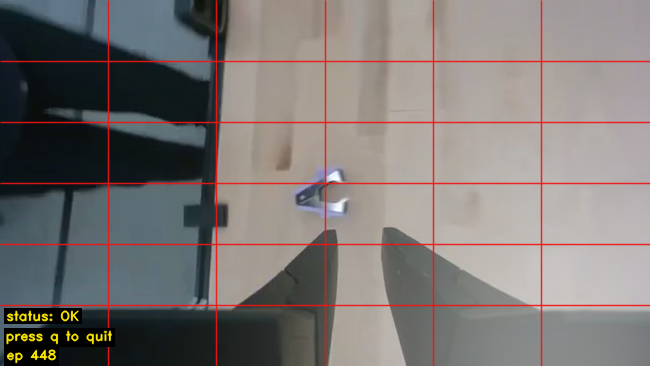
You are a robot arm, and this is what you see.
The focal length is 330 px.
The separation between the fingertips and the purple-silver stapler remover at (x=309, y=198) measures 199 mm.
